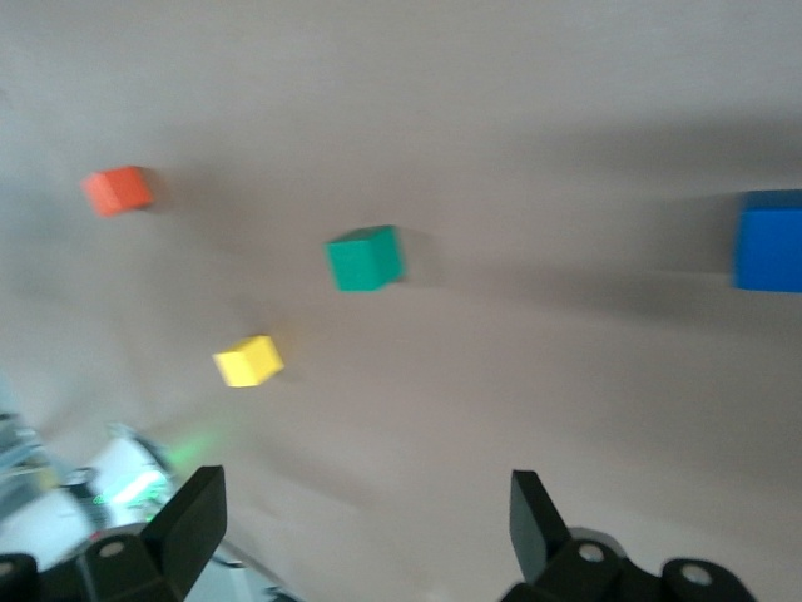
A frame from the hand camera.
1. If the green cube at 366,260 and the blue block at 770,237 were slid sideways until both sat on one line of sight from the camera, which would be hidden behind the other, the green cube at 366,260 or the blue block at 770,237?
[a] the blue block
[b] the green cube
b
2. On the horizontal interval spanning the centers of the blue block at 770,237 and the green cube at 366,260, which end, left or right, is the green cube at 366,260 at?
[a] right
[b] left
b
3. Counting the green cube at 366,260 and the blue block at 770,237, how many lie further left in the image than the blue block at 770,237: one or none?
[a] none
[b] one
b
